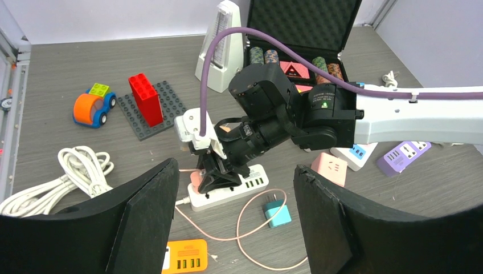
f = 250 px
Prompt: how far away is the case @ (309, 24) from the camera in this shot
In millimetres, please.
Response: 698

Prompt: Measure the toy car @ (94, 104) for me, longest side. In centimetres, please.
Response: 9.8

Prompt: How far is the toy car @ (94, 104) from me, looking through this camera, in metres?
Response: 0.507

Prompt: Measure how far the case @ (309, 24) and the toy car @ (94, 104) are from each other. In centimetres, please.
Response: 59.1

